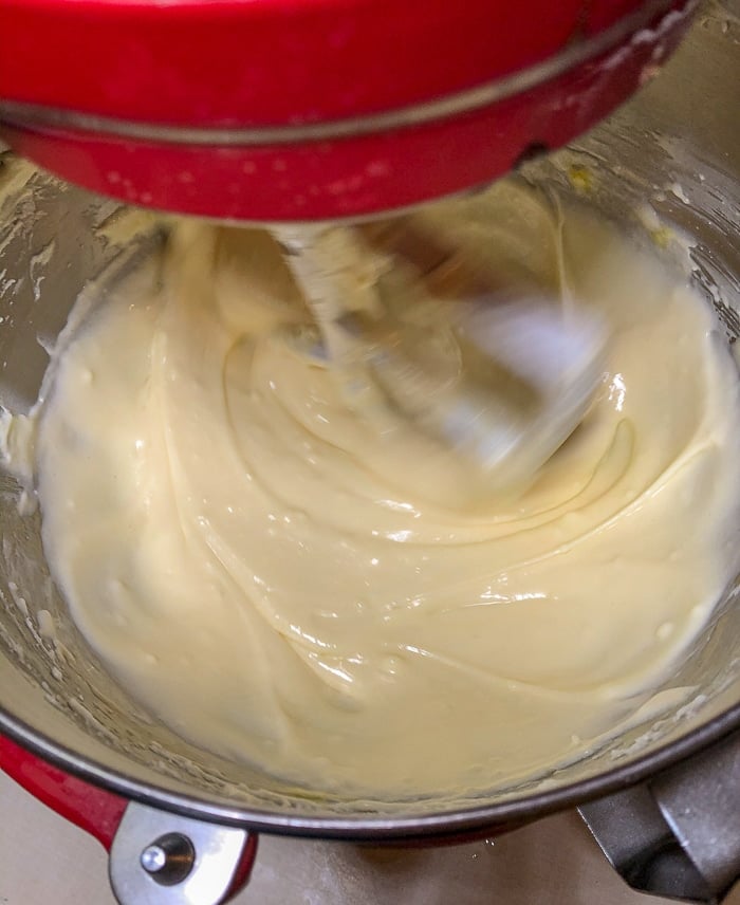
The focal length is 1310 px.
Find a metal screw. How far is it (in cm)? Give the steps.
Position in the image: (169, 859)
Opposite edges: (147, 872), (192, 845)
Apparent size = √((192 - 147)² + (872 - 845)²) = 52 px
True size ≈ 1.5 cm
Depth = focal length · true size / apparent size = 1310 · 1.5 / 52 = 37.8 cm
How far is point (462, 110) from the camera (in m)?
0.272
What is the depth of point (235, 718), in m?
0.462
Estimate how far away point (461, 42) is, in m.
0.257
